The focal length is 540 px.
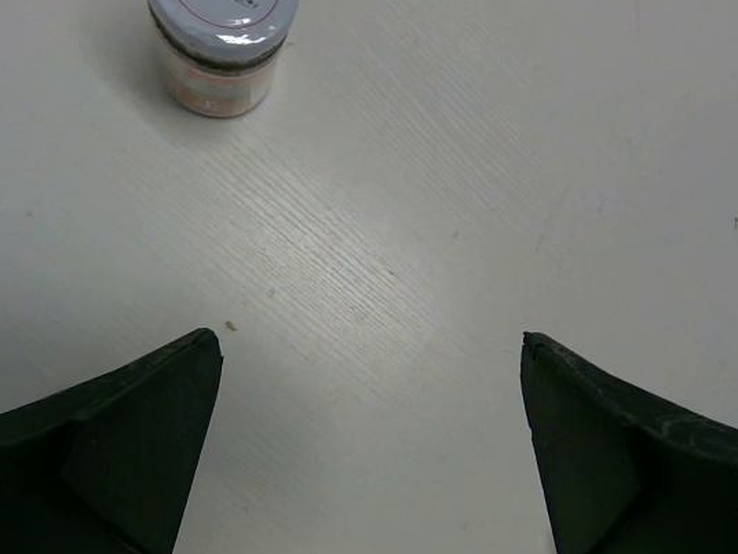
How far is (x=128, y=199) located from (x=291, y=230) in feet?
0.29

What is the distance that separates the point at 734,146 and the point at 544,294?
0.23 m

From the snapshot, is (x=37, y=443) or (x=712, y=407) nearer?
(x=37, y=443)

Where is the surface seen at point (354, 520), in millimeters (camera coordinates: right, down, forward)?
(-9, 147, 325)

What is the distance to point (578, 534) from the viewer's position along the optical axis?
10.0 cm

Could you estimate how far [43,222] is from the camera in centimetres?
28.0

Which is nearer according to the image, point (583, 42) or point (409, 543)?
point (409, 543)

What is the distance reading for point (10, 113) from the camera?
277 mm

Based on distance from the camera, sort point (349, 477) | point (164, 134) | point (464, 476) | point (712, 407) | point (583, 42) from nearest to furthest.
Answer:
point (164, 134)
point (349, 477)
point (464, 476)
point (583, 42)
point (712, 407)

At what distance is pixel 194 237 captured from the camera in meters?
0.30

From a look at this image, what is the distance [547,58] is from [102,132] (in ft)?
0.96

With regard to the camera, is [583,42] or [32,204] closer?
[32,204]

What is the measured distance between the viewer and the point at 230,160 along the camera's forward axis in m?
0.31

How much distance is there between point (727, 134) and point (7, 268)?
0.52 metres

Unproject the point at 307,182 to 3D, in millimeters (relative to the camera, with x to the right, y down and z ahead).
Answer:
(-36, -56, 323)

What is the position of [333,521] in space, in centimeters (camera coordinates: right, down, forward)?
(-2.1, 14.6, 32.1)

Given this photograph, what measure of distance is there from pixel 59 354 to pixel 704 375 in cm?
44.9

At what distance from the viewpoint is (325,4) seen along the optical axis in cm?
33.0

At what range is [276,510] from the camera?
0.31 meters

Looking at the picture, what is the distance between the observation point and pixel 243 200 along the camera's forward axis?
311mm

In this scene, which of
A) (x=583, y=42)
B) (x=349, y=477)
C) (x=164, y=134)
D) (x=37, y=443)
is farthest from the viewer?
(x=583, y=42)

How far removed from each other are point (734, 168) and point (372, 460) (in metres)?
0.38

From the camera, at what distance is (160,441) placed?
0.370 ft
